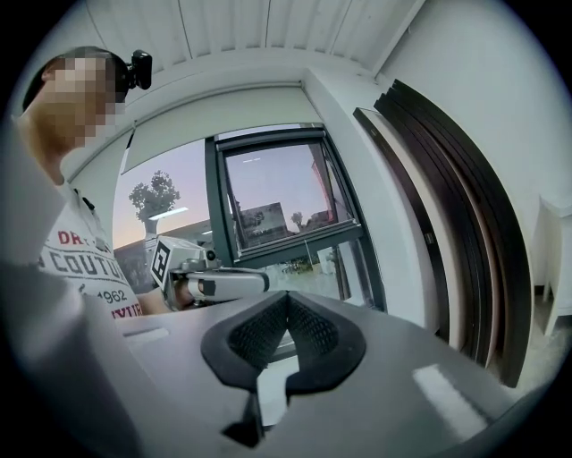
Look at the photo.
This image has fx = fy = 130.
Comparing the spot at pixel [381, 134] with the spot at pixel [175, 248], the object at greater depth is the spot at pixel [381, 134].
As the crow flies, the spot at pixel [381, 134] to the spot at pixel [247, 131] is 88 centimeters.
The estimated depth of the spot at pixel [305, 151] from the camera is 97 centimeters.
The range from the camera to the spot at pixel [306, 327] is 8 centimeters.
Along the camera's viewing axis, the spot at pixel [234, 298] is 14 centimeters out.
